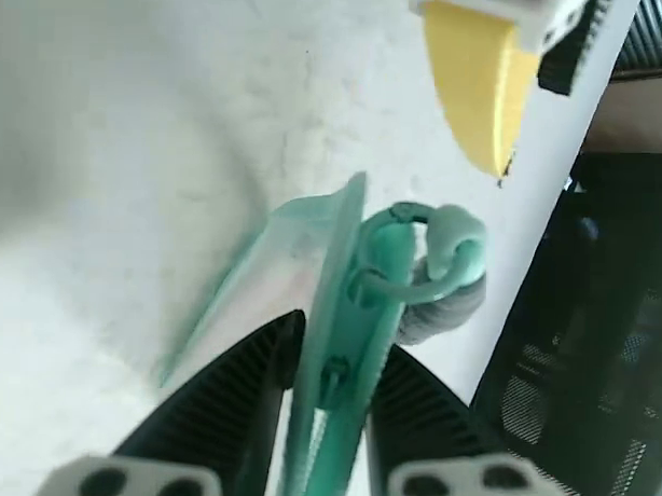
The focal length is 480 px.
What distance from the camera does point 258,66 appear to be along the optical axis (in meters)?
0.25

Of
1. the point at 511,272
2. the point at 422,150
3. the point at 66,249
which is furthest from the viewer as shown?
the point at 511,272

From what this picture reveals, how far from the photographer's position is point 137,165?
0.23 metres

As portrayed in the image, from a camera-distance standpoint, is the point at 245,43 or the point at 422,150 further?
the point at 422,150

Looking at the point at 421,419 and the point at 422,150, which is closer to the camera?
the point at 421,419

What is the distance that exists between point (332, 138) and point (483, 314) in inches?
10.73

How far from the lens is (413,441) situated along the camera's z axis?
3.55 inches

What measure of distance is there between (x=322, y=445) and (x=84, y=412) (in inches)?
7.42

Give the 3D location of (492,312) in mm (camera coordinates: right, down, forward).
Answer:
(163, 65, 487)

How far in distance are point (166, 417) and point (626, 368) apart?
0.53 metres

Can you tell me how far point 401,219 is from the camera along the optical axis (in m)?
0.12

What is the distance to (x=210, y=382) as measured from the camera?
0.352 feet

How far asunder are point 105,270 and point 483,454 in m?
0.20

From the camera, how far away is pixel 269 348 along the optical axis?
0.12 m

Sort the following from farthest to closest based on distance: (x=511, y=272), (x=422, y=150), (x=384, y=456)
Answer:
(x=511, y=272), (x=422, y=150), (x=384, y=456)

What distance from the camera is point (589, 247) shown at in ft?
1.88

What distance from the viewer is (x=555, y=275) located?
59.4 cm

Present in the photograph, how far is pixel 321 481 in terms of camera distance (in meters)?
0.11

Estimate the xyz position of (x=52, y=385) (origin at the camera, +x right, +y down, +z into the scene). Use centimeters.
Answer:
(-13.3, 6.6, 23.6)

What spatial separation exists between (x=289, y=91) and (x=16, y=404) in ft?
0.67

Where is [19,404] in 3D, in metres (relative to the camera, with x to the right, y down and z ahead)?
(-0.144, 0.073, 0.229)

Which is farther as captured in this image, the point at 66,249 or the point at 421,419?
the point at 66,249

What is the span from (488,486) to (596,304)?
0.54m
